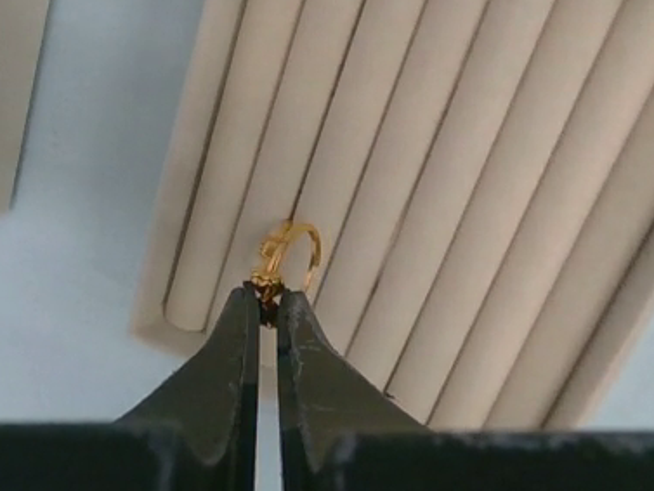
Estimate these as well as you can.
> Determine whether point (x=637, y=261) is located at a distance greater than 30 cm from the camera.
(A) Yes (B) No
B
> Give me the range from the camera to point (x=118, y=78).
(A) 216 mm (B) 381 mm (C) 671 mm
A
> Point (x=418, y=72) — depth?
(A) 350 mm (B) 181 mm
B
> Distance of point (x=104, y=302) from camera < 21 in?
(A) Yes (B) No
A
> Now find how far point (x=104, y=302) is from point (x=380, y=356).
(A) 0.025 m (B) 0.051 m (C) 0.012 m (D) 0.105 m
D
